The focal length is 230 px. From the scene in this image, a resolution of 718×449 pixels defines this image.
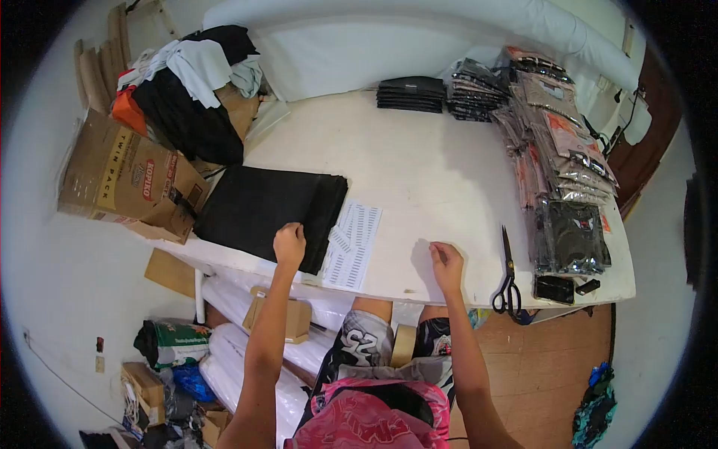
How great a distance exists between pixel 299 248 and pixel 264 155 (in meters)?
0.482

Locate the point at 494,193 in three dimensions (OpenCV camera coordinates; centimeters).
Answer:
(44.7, -12.2, 60.6)

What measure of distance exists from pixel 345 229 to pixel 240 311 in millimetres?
1024

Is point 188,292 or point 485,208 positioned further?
point 188,292

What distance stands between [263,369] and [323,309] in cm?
87.5

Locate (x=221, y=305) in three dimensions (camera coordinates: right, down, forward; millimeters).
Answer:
(-847, 481, 1280)

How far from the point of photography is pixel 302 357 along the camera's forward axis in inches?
43.35

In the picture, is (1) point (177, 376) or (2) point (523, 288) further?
(1) point (177, 376)

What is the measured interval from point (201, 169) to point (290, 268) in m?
0.637

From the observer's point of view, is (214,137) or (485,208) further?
(214,137)

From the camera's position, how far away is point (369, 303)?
0.594 metres

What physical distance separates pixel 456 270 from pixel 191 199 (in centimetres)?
87.1

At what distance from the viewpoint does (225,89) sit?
2.028 feet

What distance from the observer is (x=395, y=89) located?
807mm

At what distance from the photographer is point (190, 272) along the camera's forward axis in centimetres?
133.1

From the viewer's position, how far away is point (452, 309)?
43.7 cm

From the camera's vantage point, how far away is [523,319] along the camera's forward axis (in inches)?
39.92

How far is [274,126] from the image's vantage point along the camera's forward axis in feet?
2.943

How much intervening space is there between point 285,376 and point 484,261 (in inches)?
45.92

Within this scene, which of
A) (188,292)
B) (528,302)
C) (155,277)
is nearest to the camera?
(528,302)

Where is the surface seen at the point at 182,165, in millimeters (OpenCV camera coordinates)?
(-581, -231, 612)

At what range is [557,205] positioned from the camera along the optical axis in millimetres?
392

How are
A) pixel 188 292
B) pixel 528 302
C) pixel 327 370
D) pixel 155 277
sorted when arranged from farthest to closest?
pixel 188 292 > pixel 155 277 > pixel 327 370 > pixel 528 302
